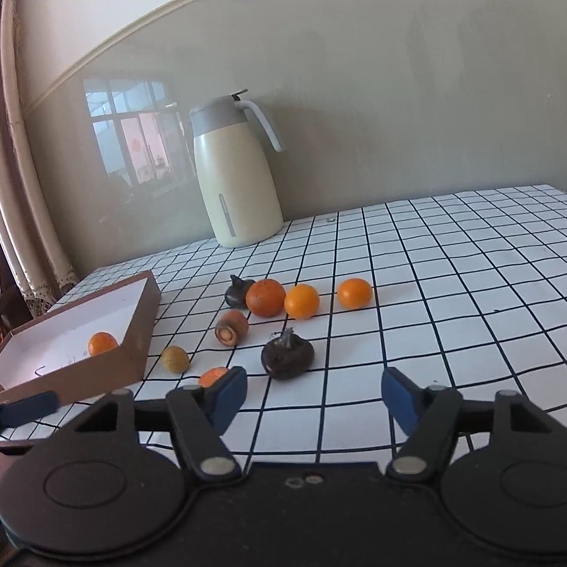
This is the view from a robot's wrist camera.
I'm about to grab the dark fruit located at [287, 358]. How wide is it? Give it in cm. ~3.9 cm
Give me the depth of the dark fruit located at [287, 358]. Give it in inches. ~9.9 in
